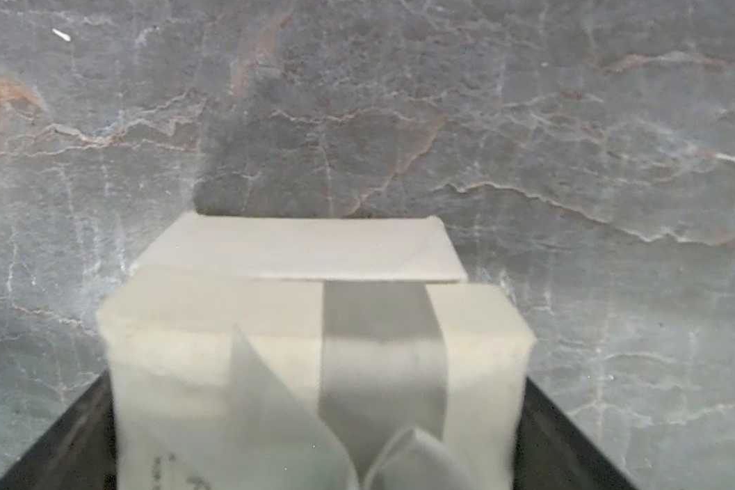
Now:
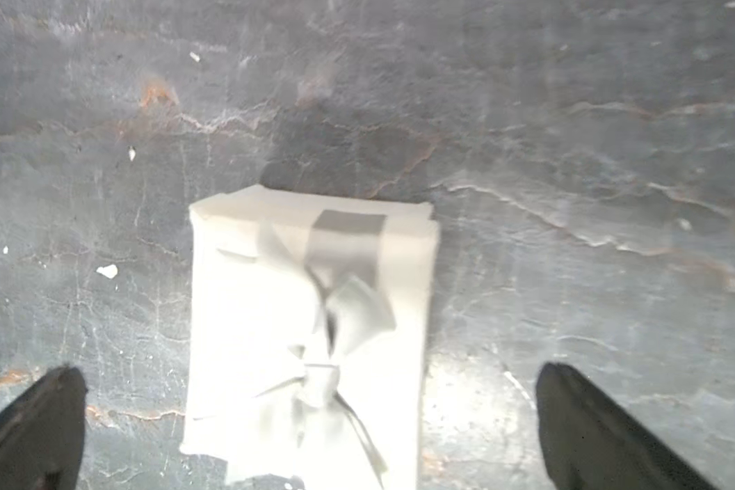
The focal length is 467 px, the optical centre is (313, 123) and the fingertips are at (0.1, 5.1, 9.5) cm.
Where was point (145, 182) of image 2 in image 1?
[14, 228]
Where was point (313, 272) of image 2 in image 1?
[338, 427]
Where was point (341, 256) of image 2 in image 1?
[382, 387]
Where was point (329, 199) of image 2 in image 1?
[299, 231]
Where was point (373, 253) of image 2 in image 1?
[436, 375]
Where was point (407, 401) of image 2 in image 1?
out of view
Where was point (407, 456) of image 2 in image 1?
out of view
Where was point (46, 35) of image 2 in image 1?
out of view
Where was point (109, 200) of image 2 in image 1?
out of view
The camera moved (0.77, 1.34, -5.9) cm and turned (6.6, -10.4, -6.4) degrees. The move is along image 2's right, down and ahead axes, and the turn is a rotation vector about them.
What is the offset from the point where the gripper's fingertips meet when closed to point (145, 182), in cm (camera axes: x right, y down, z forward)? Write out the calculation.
In image 1: (14, 228)
Lens distortion: small
Without the rotation = (14, 228) rotated by (-6.6, 10.4, 6.4) degrees = (104, 246)
Parallax in y = 246 - 182 = 64 px
Pixels from centre = 246 - 123 = 123 px
Depth = (focal length · move down - pixels from centre · move ahead) / parallax = (467 · 1.34 - 123 · (-5.9)) / 64 = (625.78 - (-725.7)) / 64 = 1351.48 / 64 = 21.1 cm
Right of the camera ≈ -7.6 cm
Down from the camera ≈ 2.5 cm
Offset = (right, down, depth) - fingertips = (-7.6, 2.5, 21.1) - (0.1, 5.1, 9.5) = (-7.7, -2.6, 11.6) cm
If I closed now, would that point be between the fingertips? no
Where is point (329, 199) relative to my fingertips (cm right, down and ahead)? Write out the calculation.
In image 1: (299, 231)
Lens distortion: small
Without the rotation = (299, 231) rotated by (-6.6, 10.4, 6.4) degrees = (370, 293)
Parallax in y = 293 - 199 = 94 px
Pixels from centre = 293 - 123 = 170 px
Depth = (focal length · move down - pixels from centre · move ahead) / parallax = (467 · 1.34 - 170 · (-5.9)) / 94 = (625.78 - (-1003)) / 94 = 1628.78 / 94 = 17.3 cm
Right of the camera ≈ 0.6 cm
Down from the camera ≈ 2.6 cm
Offset = (right, down, depth) - fingertips = (0.6, 2.6, 17.3) - (0.1, 5.1, 9.5) = (0.5, -2.5, 7.8) cm
If I closed now, would that point be between the fingertips? no
